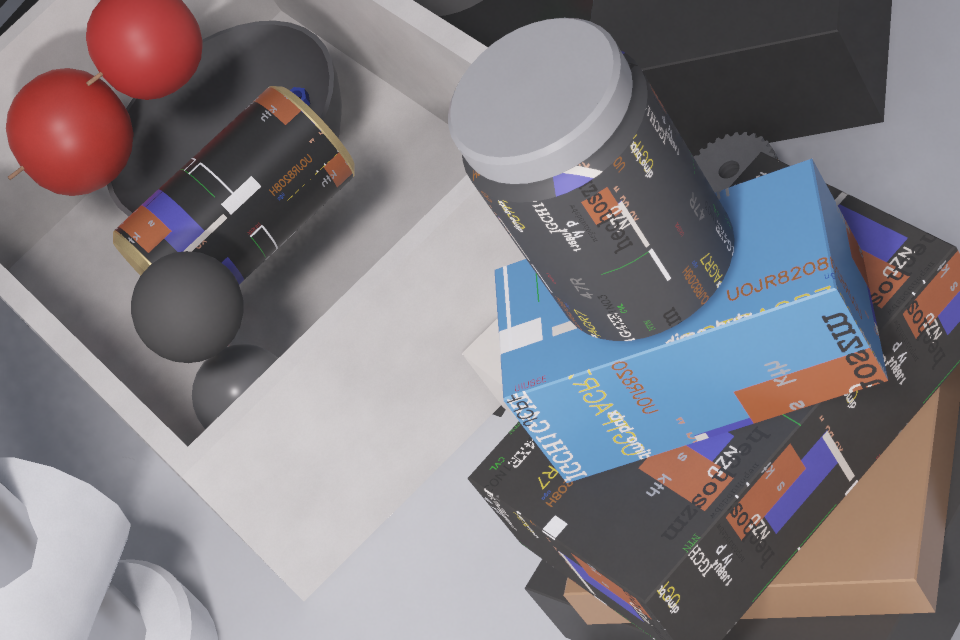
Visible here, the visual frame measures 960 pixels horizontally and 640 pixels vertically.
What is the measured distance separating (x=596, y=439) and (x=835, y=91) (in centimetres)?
32.9

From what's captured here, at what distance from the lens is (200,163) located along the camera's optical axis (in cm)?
128.1

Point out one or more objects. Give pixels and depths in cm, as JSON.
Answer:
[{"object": "ball", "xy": [187, 307], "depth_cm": 121.1}, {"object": "box", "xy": [715, 359], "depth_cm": 94.7}]

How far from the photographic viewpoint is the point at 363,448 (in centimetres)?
120.8

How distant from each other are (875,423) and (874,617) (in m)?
0.080

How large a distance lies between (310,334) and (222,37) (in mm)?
332

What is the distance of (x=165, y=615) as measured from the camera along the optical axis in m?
1.219

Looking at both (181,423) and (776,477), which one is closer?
(776,477)

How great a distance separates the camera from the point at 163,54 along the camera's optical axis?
1.342m

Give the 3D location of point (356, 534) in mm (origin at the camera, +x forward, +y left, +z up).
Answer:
(1232, 62, -108)

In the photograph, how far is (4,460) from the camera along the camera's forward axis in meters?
1.169

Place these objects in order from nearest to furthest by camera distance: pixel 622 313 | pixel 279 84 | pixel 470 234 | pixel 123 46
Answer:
pixel 622 313, pixel 470 234, pixel 123 46, pixel 279 84

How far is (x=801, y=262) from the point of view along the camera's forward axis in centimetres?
93.3

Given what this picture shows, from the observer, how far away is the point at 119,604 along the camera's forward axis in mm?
1202

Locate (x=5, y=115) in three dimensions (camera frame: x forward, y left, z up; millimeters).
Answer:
(1439, 280, 121)

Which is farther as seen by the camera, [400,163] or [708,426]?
[400,163]

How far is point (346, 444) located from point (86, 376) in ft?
0.447

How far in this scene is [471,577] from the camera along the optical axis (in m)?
1.193
